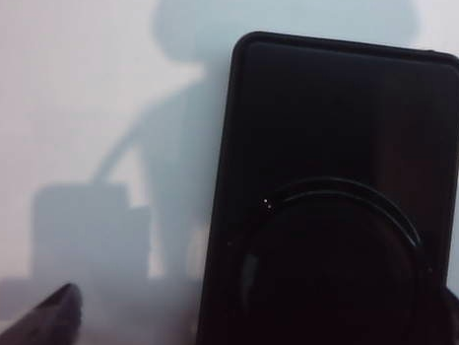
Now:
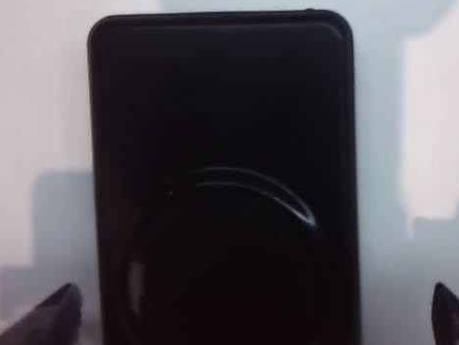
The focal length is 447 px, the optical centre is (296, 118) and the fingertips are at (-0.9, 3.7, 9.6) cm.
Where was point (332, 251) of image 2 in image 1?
[428, 265]
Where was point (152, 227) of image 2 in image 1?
[270, 225]
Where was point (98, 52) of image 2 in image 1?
[242, 61]
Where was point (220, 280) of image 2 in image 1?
[326, 280]
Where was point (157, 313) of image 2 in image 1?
[263, 305]
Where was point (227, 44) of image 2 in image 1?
[359, 71]
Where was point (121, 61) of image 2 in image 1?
[262, 73]
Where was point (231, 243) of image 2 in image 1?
[341, 247]
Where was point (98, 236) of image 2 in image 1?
[212, 229]
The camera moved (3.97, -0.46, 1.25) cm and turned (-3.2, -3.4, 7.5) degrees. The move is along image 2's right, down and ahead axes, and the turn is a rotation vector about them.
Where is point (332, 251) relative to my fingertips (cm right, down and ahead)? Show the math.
In image 1: (428, 265)
Lens distortion: small
Without the rotation = (428, 265) rotated by (3.2, 3.4, -7.5) degrees = (472, 220)
Parallax in x = 472 - 332 = 140 px
Pixels from centre = 472 - 296 = 176 px
Depth = (focal length * move right - pixels from centre * move ahead) / parallax = (447 * 3.97 - 176 * 1.25) / 140 = (1774.59 - 220) / 140 = 1554.59 / 140 = 11.1 cm
Right of the camera = (x - centre x) * depth / focal length = (332 - 296) * 11.1 / 447 = 0.9 cm
Down from the camera = (y - centre y) * depth / focal length = (251 - 118) * 11.1 / 447 = 3.3 cm
Offset = (right, down, depth) - fingertips = (0.9, 3.3, 11.1) - (-0.9, 3.7, 9.6) = (1.8, -0.4, 1.5) cm
Would closing now pinch that exact spot? no
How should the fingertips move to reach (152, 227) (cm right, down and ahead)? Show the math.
In image 1: (270, 225)
Lens distortion: small
Without the rotation = (270, 225) rotated by (3.2, 3.4, -7.5) degrees = (309, 200)
Parallax in x = 309 - 152 = 157 px
Pixels from centre = 309 - 296 = 13 px
Depth = (focal length * move right - pixels from centre * move ahead) / parallax = (447 * 3.97 - 13 * 1.25) / 157 = (1774.59 - 16.25) / 157 = 1758.34 / 157 = 11.2 cm
Right of the camera = (x - centre x) * depth / focal length = (152 - 296) * 11.2 / 447 = -3.6 cm
Down from the camera = (y - centre y) * depth / focal length = (227 - 118) * 11.2 / 447 = 2.7 cm
Offset = (right, down, depth) - fingertips = (-3.6, 2.7, 11.2) - (-0.9, 3.7, 9.6) = (-2.7, -1.0, 1.6) cm
Would closing now pinch that exact spot? no
